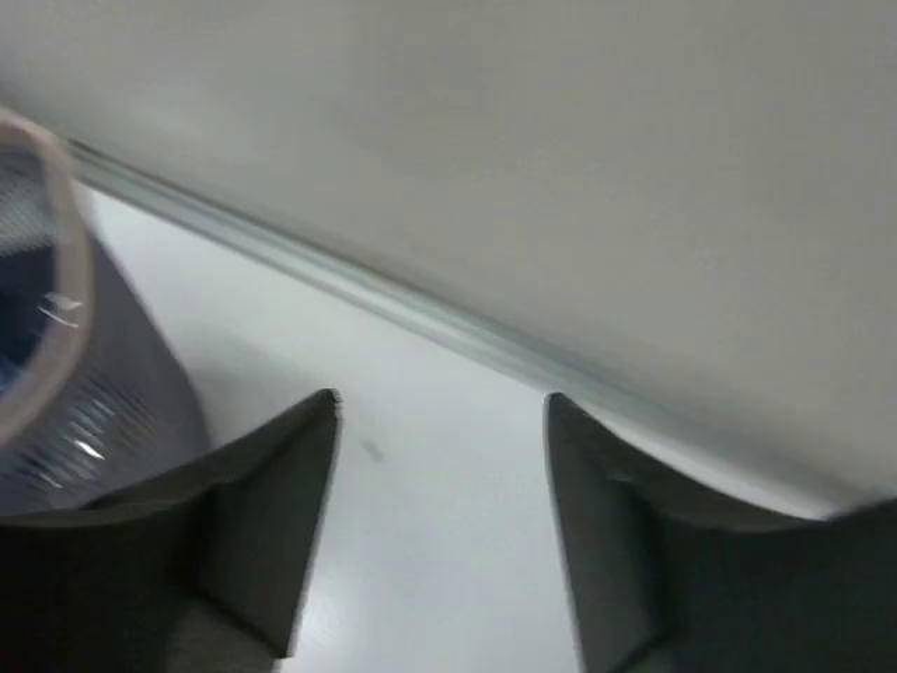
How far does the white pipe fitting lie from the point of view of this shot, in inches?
I can't see the white pipe fitting here.
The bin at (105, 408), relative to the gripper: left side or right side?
left
